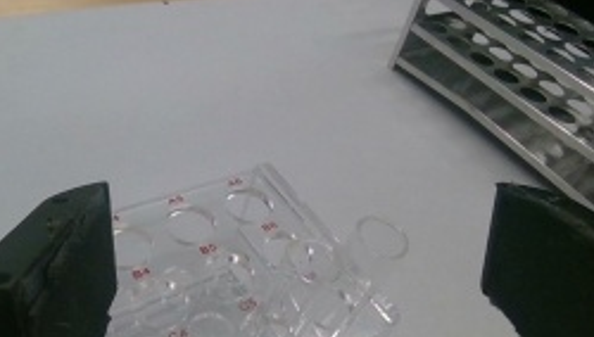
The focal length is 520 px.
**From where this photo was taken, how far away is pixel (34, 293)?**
6.2 centimetres

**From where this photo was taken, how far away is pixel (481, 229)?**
32.1 centimetres

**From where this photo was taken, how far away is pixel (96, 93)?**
32.3 centimetres

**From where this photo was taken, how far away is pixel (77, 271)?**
7.4 centimetres

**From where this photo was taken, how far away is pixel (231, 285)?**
16.0 centimetres

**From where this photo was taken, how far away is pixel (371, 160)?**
34.6 centimetres

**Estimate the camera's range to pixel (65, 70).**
33.4 centimetres

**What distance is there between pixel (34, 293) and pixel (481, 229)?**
29.7 centimetres

